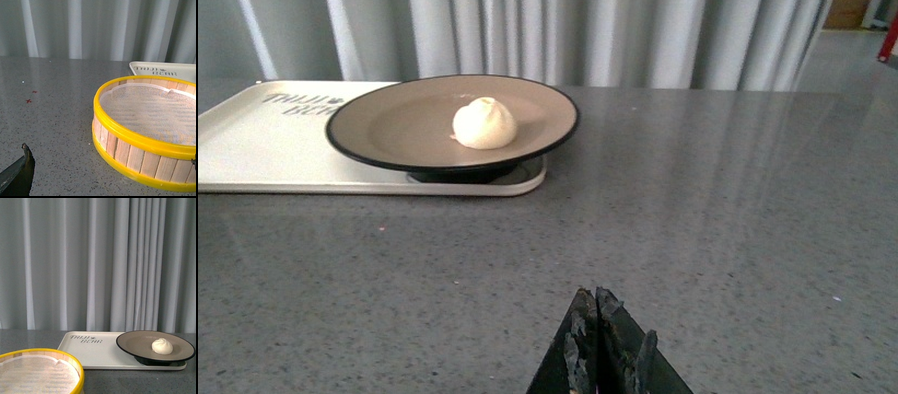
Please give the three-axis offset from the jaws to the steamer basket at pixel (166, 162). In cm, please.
Right 6.8 cm / down 7.6 cm / forward 8.0 cm.
